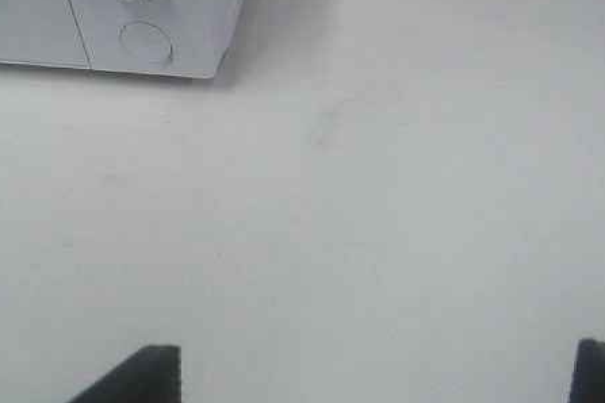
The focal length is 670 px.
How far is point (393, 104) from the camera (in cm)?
53.7
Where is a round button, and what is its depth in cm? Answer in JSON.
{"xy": [146, 42], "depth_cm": 48.9}
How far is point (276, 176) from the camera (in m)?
0.479
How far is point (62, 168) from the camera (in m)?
0.471
